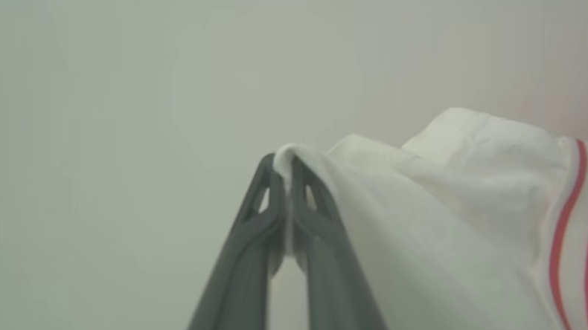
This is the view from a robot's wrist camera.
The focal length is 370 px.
The z-distance from the camera to point (7, 138) is 302 mm.
Point (492, 36) appears at a camera distance of 315 mm.
Point (507, 0) lies at roughly 302 mm from the camera.
